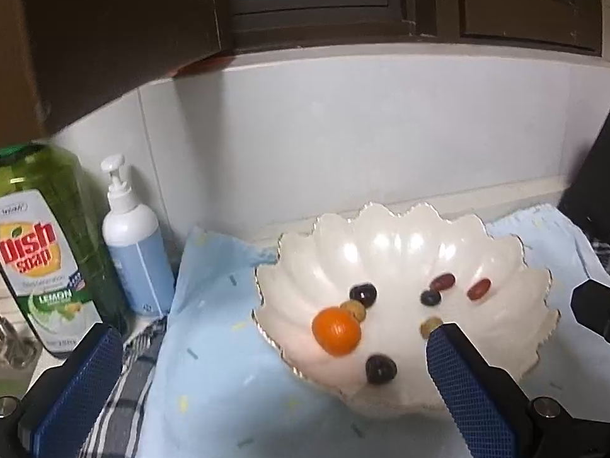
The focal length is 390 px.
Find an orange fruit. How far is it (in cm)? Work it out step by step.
Location: (336, 328)
Edge pixels: (321, 346), (352, 314)
Size in pixels = √((352 − 321)² + (346 − 314)²) = 45 px
Actual size ≈ 3.8 cm
Distance = focal length × actual size / size in pixels = 390 × 3.8 / 45 = 32.9 cm
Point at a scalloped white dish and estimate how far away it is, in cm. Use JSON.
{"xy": [382, 248], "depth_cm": 43.9}
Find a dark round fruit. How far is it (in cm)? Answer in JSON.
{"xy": [365, 294], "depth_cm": 38.0}
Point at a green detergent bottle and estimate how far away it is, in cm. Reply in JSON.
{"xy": [39, 225], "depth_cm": 29.1}
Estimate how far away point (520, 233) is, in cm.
45.1
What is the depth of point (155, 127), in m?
0.383
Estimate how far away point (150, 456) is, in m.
0.257
